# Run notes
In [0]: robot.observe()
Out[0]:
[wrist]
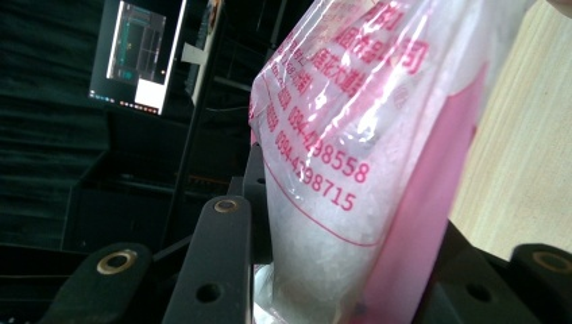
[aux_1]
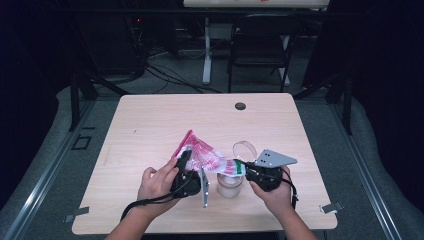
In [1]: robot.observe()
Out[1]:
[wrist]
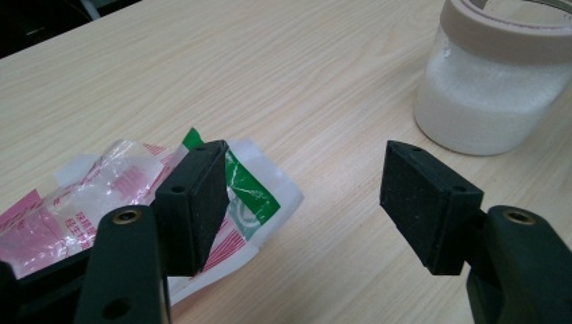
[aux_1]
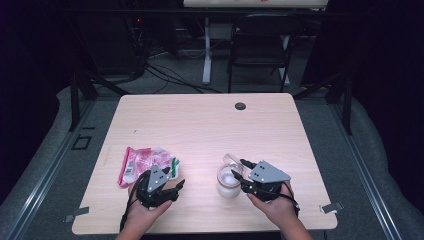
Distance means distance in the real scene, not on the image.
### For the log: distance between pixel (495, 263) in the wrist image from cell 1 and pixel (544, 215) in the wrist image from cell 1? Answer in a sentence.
The distance of pixel (495, 263) in the wrist image from cell 1 from pixel (544, 215) in the wrist image from cell 1 is about 0.16 m.

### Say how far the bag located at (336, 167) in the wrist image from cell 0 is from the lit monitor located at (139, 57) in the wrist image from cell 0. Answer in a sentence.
The lit monitor located at (139, 57) in the wrist image from cell 0 lies at a distance from the bag located at (336, 167) in the wrist image from cell 0 of about 1.92 m.

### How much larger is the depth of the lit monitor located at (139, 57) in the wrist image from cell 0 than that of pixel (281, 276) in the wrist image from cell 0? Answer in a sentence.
Subtracting the depth of pixel (281, 276) in the wrist image from cell 0 from that of the lit monitor located at (139, 57) in the wrist image from cell 0 gives 1.60 m.

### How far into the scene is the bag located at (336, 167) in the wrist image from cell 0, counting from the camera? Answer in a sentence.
The bag located at (336, 167) in the wrist image from cell 0 appears at a camera distance of 0.06 m.

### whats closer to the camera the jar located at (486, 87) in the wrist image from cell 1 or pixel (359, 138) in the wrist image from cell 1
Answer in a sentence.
Comparing how far the jar located at (486, 87) in the wrist image from cell 1 and pixel (359, 138) in the wrist image from cell 1 are from the camera, the nearer is the jar located at (486, 87) in the wrist image from cell 1.

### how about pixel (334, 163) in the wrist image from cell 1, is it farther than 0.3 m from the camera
No

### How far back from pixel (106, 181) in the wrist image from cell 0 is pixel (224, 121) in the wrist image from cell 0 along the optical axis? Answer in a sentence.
The camera's distance to pixel (224, 121) in the wrist image from cell 0 is greater than its distance to pixel (106, 181) in the wrist image from cell 0 by 0.33 m.

